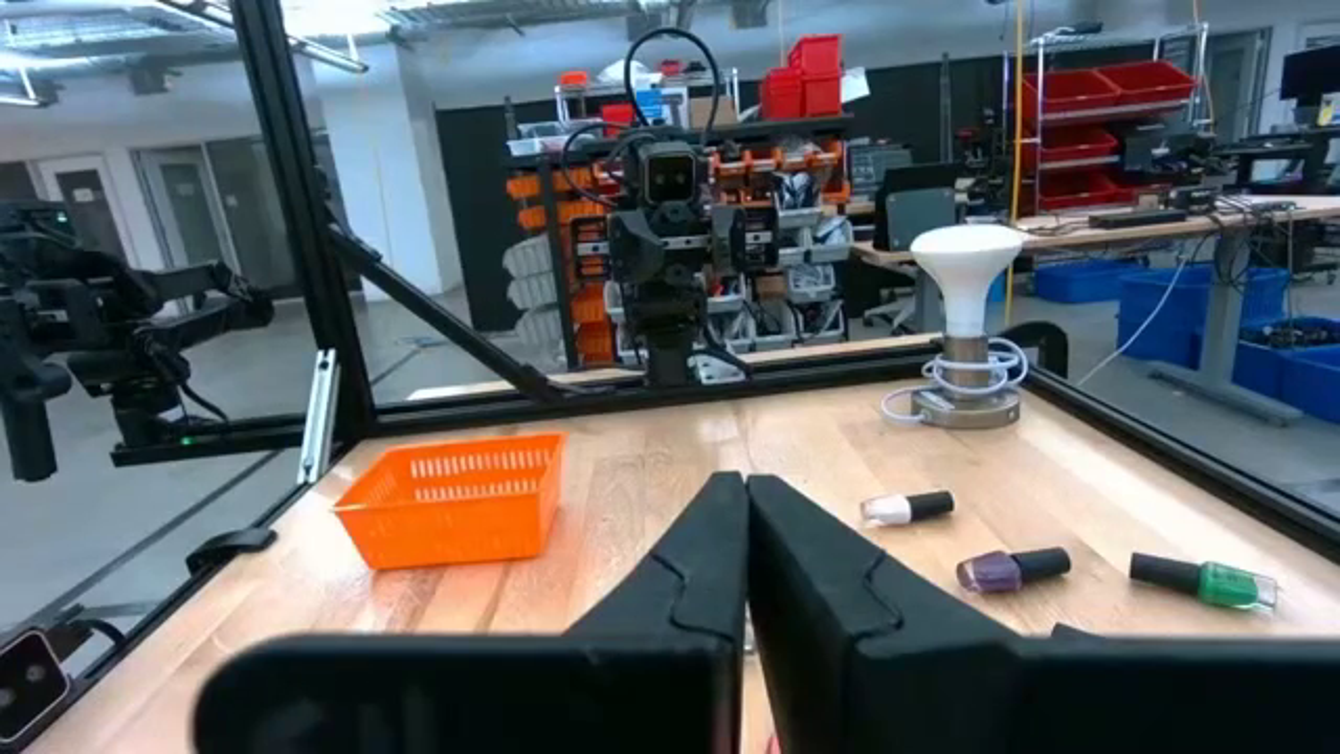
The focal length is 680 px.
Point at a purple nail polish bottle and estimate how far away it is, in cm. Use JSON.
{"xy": [997, 572], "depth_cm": 38.0}
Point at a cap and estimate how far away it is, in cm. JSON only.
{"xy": [1165, 572], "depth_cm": 36.7}
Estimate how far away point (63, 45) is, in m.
4.115
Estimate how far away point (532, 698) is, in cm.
3.5
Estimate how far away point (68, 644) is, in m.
0.395
